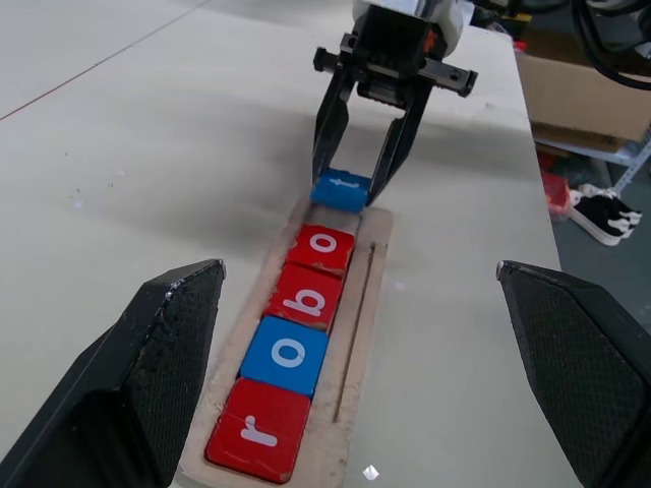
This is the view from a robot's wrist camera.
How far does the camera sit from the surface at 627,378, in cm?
6.0 cm

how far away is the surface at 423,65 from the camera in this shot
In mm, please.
230 mm

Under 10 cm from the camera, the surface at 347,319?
no

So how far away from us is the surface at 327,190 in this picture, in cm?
23.3 cm

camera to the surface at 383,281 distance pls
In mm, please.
217 mm

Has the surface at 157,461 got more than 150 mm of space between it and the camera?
no

